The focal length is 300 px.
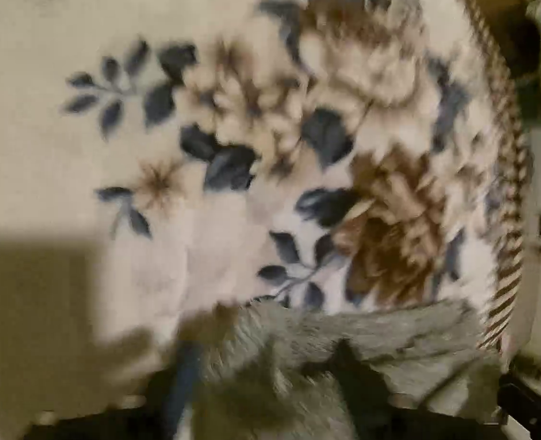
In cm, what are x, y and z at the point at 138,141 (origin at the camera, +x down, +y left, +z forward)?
(-5.2, 8.1, 16.7)

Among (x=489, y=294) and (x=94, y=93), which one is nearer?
(x=94, y=93)

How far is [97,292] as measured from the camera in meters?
0.162

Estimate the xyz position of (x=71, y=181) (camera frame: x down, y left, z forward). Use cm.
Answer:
(-2.8, 11.9, 14.7)

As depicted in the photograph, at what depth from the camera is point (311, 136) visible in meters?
0.215

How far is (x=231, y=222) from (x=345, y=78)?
16.3cm

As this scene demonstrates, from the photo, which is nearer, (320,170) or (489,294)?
(320,170)

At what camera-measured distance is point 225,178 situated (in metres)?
0.191

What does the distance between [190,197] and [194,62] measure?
0.324 ft

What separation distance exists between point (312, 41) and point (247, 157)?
0.418ft

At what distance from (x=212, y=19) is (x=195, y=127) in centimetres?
10.1

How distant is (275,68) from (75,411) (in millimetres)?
300

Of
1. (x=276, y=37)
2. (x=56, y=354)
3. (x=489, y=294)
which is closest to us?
(x=56, y=354)

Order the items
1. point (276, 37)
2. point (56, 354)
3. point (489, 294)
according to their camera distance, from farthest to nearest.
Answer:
point (489, 294), point (276, 37), point (56, 354)

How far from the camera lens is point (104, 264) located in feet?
0.545

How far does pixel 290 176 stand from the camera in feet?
0.678

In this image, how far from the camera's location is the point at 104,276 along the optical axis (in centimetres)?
16.6

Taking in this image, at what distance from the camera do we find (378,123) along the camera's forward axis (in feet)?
0.807

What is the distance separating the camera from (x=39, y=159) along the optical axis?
0.137 meters

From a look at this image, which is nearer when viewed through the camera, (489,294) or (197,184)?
(197,184)

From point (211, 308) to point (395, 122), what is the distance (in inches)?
9.16

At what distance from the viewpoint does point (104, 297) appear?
0.165 meters

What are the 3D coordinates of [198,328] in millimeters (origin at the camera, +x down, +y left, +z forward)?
(74, 50, 189)
